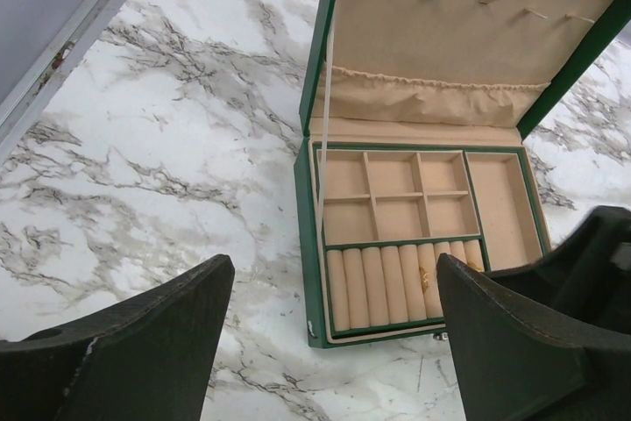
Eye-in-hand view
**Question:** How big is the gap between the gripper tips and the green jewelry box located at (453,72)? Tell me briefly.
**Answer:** Roughly 0.231 m.

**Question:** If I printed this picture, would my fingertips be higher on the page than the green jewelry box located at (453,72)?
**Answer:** No.

